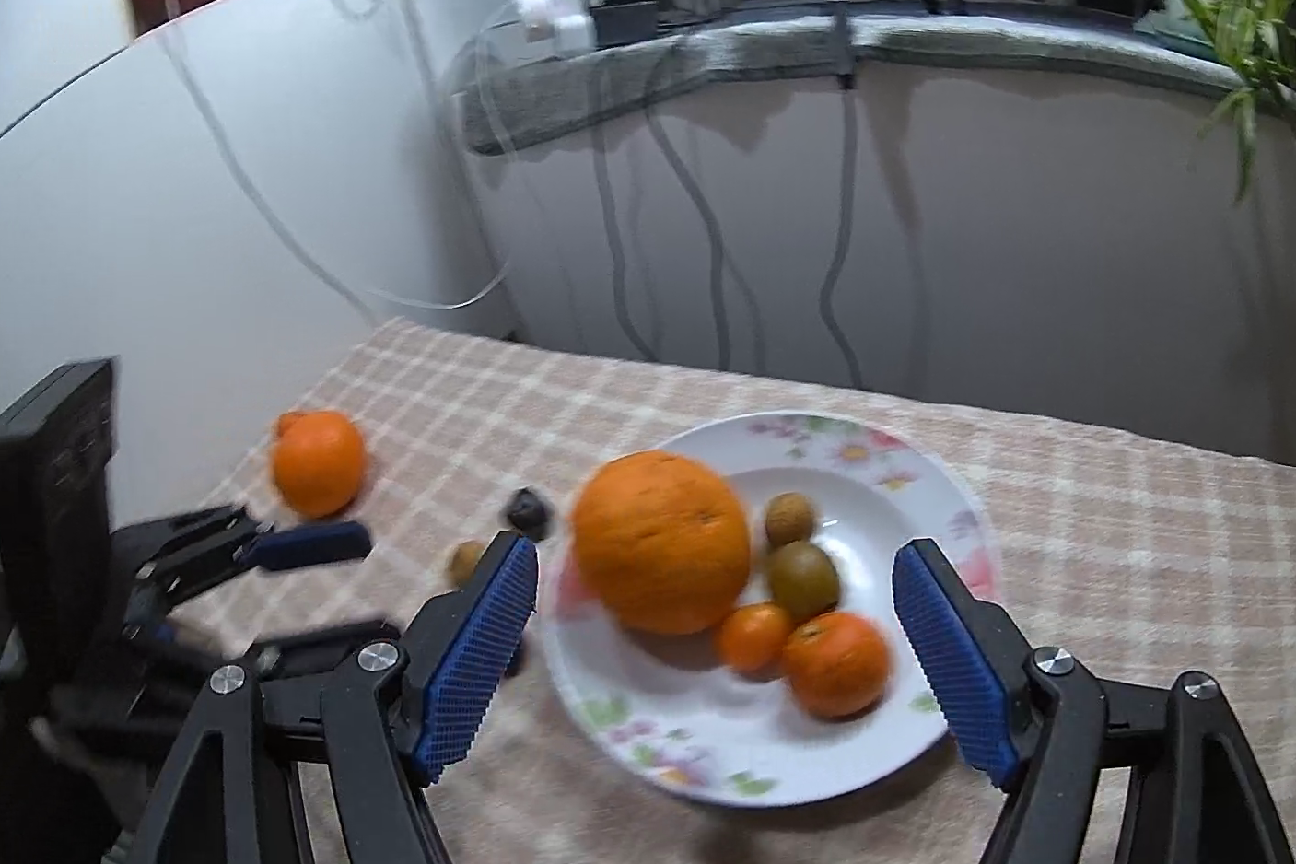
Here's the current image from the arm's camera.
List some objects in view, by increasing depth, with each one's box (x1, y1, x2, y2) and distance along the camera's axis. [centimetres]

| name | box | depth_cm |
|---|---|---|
| large orange fruit | [781, 612, 891, 718] | 16.8 |
| white floral plate | [539, 413, 1001, 807] | 18.8 |
| large orange fruit | [572, 450, 752, 635] | 19.0 |
| green round fruit | [767, 541, 841, 623] | 20.2 |
| green round fruit | [764, 492, 818, 549] | 23.5 |
| dark blue berry | [504, 488, 552, 543] | 27.6 |
| large orange fruit | [271, 411, 367, 519] | 29.8 |

